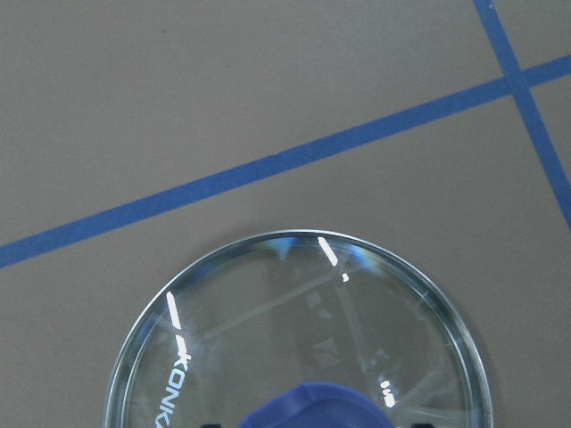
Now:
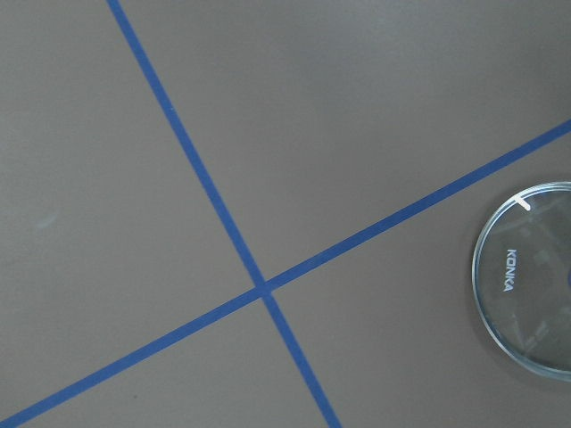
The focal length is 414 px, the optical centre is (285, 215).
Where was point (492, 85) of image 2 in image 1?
[255, 34]
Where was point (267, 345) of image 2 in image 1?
out of view
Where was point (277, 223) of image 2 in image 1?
out of view
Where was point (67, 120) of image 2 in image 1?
out of view
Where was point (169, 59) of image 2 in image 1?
out of view
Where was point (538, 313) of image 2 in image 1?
out of view
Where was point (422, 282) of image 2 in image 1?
[39, 381]
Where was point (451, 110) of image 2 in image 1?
[168, 67]
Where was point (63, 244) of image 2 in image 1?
out of view
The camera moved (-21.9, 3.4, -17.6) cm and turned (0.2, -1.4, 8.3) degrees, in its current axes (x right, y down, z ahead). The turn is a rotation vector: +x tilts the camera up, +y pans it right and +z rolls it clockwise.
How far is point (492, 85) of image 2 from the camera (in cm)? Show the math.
Same point in image 1: (255, 34)
Lens distortion: small
With the camera's turn undone = (255, 34) rotated by (-0.2, 1.4, -8.3) degrees = (240, 42)
Shift in x = 240 − 492 = -252 px
Pixels from centre = 240 − 285 = -45 px
Depth = (focal length × move right − pixels from centre × move ahead) ÷ shift = (414 × (-21.9) − (-45) × (-17.6)) ÷ (-252) = (-9066.6 − 792) ÷ (-252) = -9858.6 ÷ (-252) = 39.1 cm
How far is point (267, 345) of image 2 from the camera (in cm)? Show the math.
Same point in image 1: out of view, so can't triangulate
Estimated depth ≈ 36.2 cm
